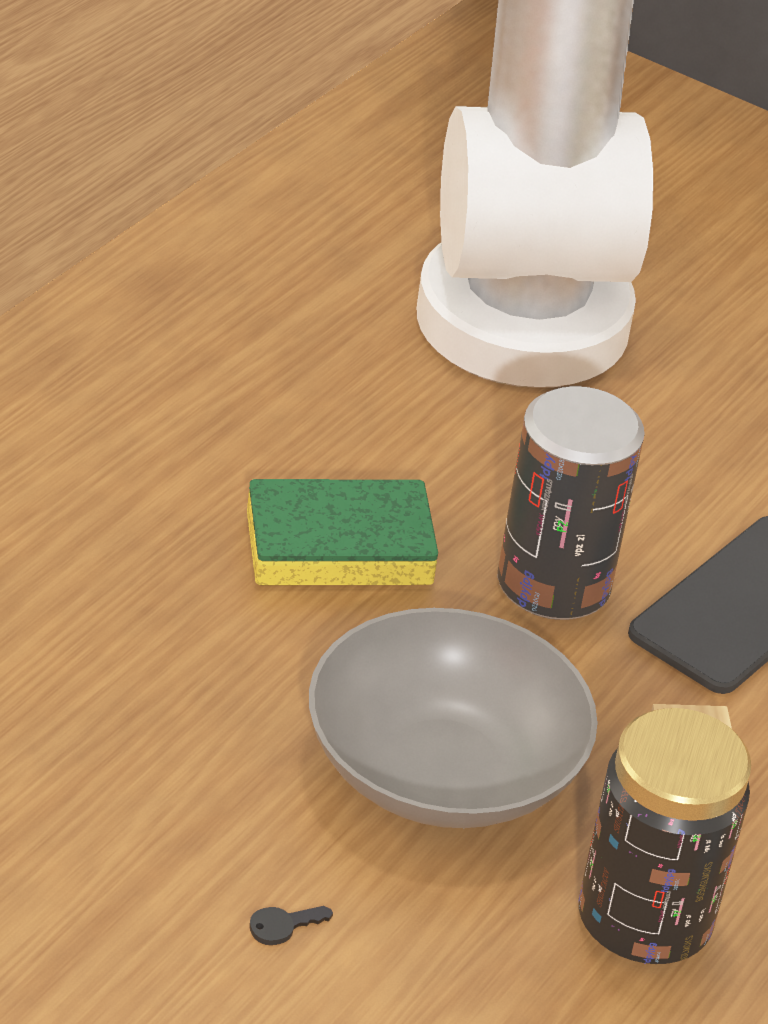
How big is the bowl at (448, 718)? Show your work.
Real span ≈ 14.9 cm
Edge pixels: (312, 718), (596, 718)
Apparent span = 596 − 312 = 284 px
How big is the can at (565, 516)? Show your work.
Real span ≈ 13.3 cm
Edge pixels: (544, 617), (592, 388)
Apparent span = √((592 − 544)² + (617 − 388)²) = 234 px
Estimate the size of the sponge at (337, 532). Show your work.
Real span ≈ 10.5 cm
Edge pixels: (249, 532), (434, 532)
Apparent span = 434 − 249 = 185 px
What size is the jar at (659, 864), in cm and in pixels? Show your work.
Real span ≈ 13.0 cm
Edge pixels: (638, 961), (694, 711)
Apparent span = √((694 − 638)² + (961 − 711)²) = 256 px
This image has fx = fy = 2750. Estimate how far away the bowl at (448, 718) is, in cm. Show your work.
Depth = focal length × real span / apparent span = 2750 × 14.9 / 284 = 144.3 cm
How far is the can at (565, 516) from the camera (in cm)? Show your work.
Depth = focal length × real span / apparent span = 2750 × 13.3 / 234 = 156.3 cm
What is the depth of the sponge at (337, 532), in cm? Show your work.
Depth = focal length × real span / apparent span = 2750 × 10.5 / 185 = 156.1 cm
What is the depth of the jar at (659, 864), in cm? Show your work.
Depth = focal length × real span / apparent span = 2750 × 13.0 / 256 = 139.6 cm
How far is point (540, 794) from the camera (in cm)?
138.6
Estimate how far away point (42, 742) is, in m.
1.44
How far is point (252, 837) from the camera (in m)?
1.40
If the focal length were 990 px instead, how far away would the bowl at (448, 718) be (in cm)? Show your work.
Depth = focal length × real span / apparent span = 990 × 14.9 / 284 = 51.9 cm
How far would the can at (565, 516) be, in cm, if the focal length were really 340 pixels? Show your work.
Depth = focal length × real span / apparent span = 340 × 13.3 / 234 = 19.3 cm
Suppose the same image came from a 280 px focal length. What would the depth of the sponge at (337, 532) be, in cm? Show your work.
Depth = focal length × real span / apparent span = 280 × 10.5 / 185 = 15.9 cm
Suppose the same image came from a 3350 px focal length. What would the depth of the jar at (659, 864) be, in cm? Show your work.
Depth = focal length × real span / apparent span = 3350 × 13.0 / 256 = 170.1 cm
